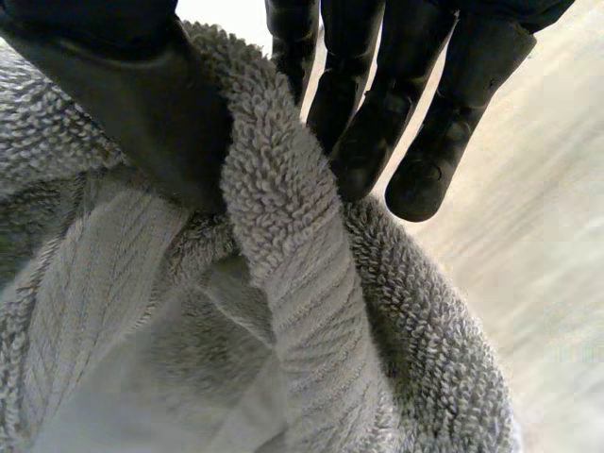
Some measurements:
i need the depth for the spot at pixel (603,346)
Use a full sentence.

Along the camera's viewing axis, the spot at pixel (603,346) is 45.2 cm out.

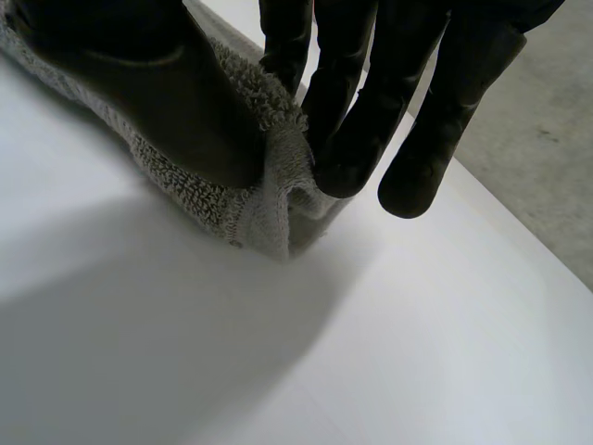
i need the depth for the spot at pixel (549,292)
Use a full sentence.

Along the camera's viewing axis, the spot at pixel (549,292) is 41.5 cm out.

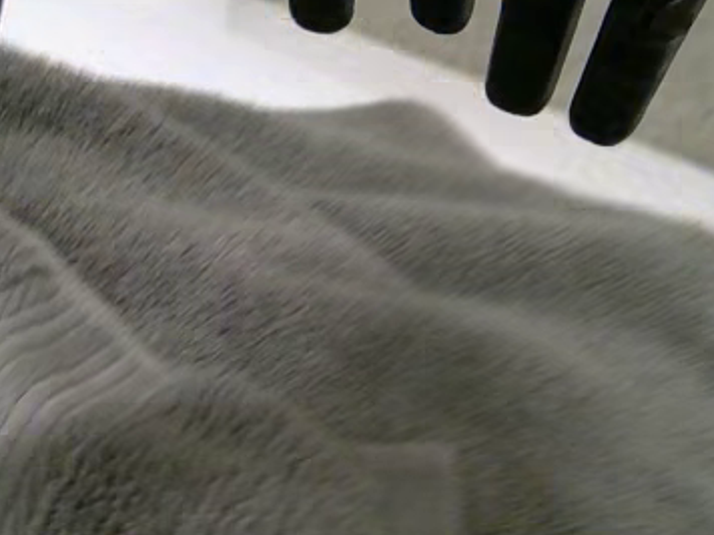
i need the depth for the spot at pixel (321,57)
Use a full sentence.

Along the camera's viewing axis, the spot at pixel (321,57) is 66.5 cm out.

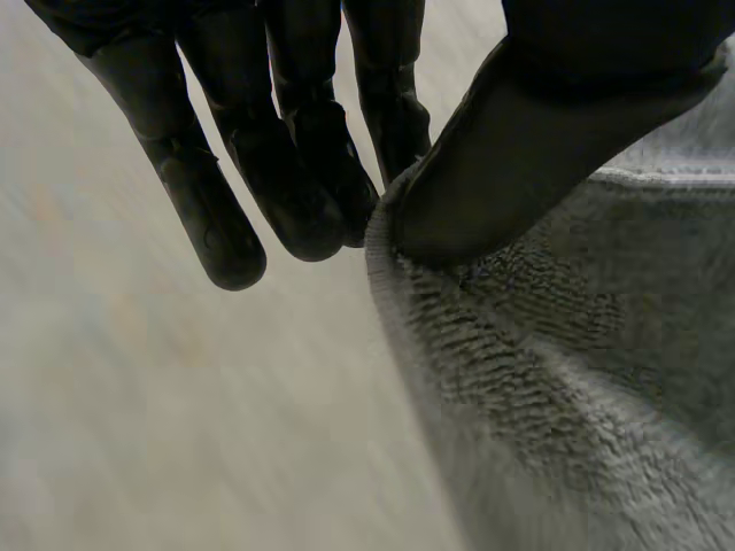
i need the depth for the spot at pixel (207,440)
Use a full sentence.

Along the camera's viewing axis, the spot at pixel (207,440) is 49.7 cm out.

